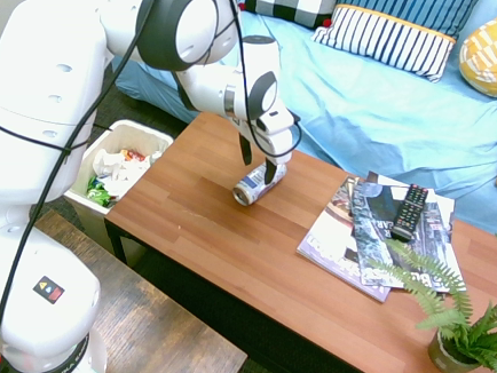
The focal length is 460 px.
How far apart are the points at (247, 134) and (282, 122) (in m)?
0.132
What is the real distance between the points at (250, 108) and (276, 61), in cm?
12.9
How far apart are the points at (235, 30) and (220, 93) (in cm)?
21.6
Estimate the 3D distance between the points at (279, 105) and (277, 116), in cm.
3.1
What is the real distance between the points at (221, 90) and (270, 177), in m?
0.295
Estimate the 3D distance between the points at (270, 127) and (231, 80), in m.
0.141
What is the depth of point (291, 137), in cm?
94.6
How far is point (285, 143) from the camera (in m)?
0.944
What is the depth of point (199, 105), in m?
0.889
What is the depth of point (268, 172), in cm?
103.2
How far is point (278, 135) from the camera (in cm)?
93.6
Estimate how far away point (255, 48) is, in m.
0.869
